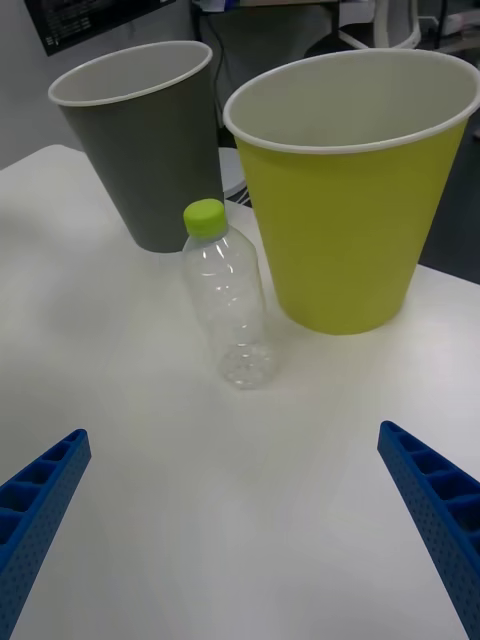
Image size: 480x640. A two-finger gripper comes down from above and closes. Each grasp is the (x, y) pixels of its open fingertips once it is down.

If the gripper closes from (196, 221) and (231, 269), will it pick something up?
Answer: Yes

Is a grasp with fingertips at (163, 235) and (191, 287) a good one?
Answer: No

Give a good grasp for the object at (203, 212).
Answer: [[162, 261], [267, 237]]

